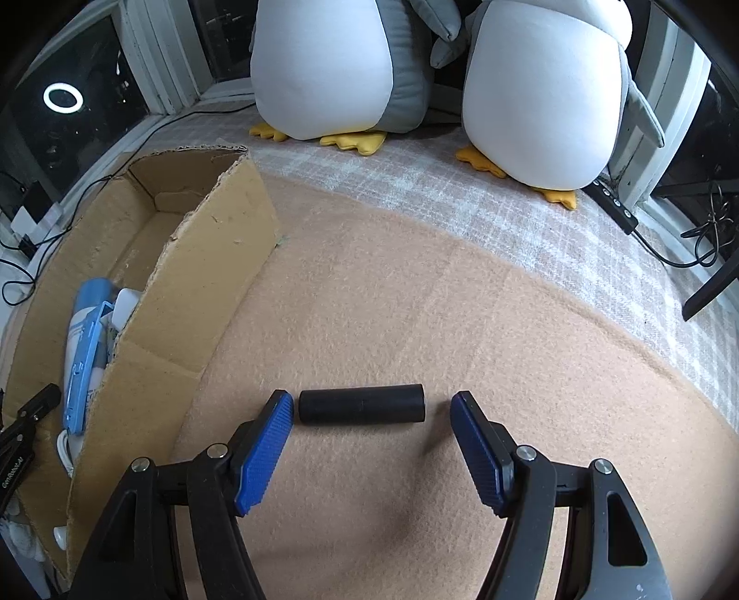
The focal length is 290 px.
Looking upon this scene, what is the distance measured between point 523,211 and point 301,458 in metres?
0.207

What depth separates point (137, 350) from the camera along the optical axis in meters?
0.081

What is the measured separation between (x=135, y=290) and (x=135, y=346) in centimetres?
11.7

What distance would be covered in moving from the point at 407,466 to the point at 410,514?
0.023m

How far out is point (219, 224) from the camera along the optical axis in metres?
0.108

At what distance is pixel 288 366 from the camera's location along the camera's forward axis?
0.441 ft

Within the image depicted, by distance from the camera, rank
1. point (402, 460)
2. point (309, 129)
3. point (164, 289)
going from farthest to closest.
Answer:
point (309, 129) → point (402, 460) → point (164, 289)

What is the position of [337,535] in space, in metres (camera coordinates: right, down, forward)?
(-0.015, 0.096, 0.100)

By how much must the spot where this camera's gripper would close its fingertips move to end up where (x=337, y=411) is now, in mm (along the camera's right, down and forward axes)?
(-15, 1, -18)

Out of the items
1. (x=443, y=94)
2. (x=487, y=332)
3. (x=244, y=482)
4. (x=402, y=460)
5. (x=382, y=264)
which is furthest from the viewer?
(x=443, y=94)

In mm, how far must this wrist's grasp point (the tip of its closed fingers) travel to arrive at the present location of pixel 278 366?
49

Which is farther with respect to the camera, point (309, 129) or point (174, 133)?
point (174, 133)

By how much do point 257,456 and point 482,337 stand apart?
0.372 ft

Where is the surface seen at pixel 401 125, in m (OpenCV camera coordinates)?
(0.025, -0.162, 0.196)

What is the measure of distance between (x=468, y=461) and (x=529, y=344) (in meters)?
0.075

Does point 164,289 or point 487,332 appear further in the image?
point 487,332

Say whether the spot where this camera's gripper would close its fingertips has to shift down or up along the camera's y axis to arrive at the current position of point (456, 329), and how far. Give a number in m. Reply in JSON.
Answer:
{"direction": "up", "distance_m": 0.032}

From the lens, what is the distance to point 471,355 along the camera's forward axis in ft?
0.431

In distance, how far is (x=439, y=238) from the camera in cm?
16.0

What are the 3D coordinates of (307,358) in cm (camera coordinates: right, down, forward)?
(-3.1, 1.8, 13.6)

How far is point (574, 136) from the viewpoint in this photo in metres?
0.118

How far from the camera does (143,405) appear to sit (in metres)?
0.088

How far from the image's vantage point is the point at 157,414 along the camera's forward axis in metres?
0.097

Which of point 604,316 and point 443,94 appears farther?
point 443,94

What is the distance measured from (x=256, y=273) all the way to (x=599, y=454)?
21.6 cm

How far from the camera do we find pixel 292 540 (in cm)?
9.9

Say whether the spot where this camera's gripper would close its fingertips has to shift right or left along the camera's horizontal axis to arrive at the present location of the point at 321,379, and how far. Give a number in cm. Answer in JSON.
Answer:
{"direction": "left", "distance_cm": 2.5}
